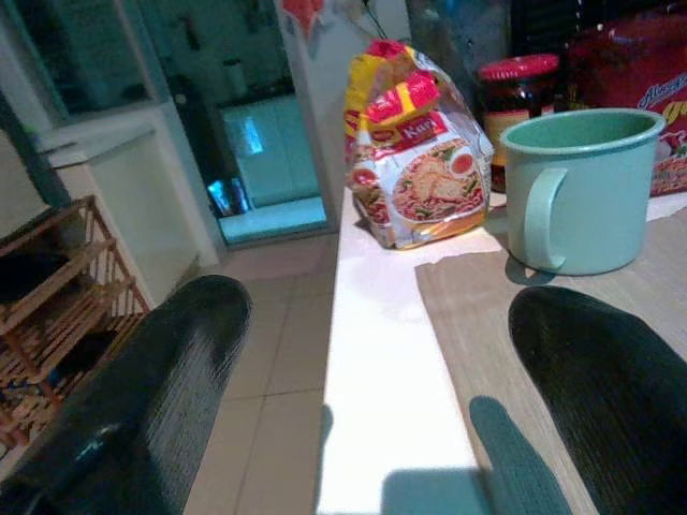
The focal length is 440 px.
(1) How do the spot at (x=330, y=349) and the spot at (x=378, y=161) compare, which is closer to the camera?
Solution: Comparing the spot at (x=330, y=349) with the spot at (x=378, y=161), the nearer to the camera is the spot at (x=330, y=349).
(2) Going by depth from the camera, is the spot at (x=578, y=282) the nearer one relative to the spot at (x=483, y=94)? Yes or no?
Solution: yes
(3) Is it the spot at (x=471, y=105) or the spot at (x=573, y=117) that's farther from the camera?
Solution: From the camera's viewpoint, the farther of the spot at (x=471, y=105) and the spot at (x=573, y=117) is the spot at (x=471, y=105).
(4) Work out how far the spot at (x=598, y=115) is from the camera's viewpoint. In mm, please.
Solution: The camera sees the spot at (x=598, y=115) at a depth of 271 mm.
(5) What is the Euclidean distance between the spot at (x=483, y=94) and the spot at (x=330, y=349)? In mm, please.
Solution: Measured point to point, the spot at (x=483, y=94) and the spot at (x=330, y=349) are 256 mm apart.
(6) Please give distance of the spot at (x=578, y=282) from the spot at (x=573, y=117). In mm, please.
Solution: The distance of the spot at (x=578, y=282) from the spot at (x=573, y=117) is about 109 mm.
